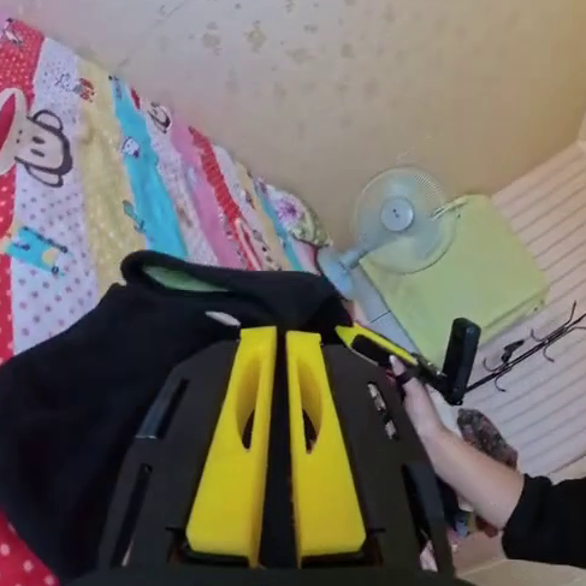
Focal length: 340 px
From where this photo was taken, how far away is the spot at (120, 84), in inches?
About 31.9 inches from the camera.
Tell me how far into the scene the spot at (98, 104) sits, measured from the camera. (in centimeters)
Around 64.9 centimeters.
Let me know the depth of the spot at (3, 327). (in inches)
About 9.8 inches.
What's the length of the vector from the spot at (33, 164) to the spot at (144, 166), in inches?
About 12.2 inches apart.
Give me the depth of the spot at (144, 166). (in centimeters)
Estimated at 69.3 centimeters.
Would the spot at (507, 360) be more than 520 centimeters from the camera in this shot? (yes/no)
No
